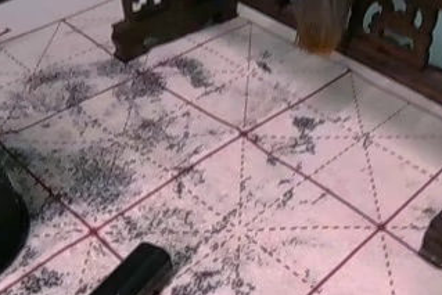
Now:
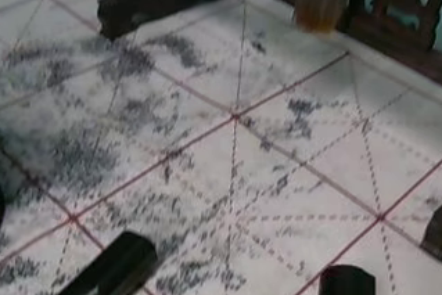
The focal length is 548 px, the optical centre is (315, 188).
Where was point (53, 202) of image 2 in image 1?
[74, 217]
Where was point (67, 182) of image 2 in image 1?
[87, 198]
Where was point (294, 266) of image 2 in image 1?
[300, 273]
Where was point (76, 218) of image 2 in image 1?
[96, 231]
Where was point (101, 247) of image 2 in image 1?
[120, 258]
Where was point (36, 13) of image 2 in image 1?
[54, 38]
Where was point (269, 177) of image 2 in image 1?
[276, 191]
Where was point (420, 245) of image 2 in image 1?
[418, 253]
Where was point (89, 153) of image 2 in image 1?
[106, 170]
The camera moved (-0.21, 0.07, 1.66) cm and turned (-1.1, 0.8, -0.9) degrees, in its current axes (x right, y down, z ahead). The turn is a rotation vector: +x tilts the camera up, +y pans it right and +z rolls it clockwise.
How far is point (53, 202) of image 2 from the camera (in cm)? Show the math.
Match in image 1: (74, 217)
Lens distortion: small
Corrected for the turn = (74, 217) rotated by (1.1, -0.8, 0.9) degrees = (65, 203)
Disparity in x = 65 - 53 = 12 px
Pixels from centre = 65 - 315 = -250 px
Depth = (focal length * move right - pixels from centre * move ahead) / disparity = (548 * (-0.21) - (-250) * 1.66) / 12 = (-115.08 - (-415)) / 12 = 299.92 / 12 = 25.0 cm
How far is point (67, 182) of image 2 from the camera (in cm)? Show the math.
Match in image 1: (87, 198)
Lens distortion: small
Corrected for the turn = (87, 198) rotated by (1.1, -0.8, 0.9) degrees = (78, 184)
Disparity in x = 78 - 67 = 11 px
Pixels from centre = 78 - 315 = -237 px
Depth = (focal length * move right - pixels from centre * move ahead) / disparity = (548 * (-0.21) - (-237) * 1.66) / 11 = (-115.08 - (-393.42)) / 11 = 278.34 / 11 = 25.3 cm
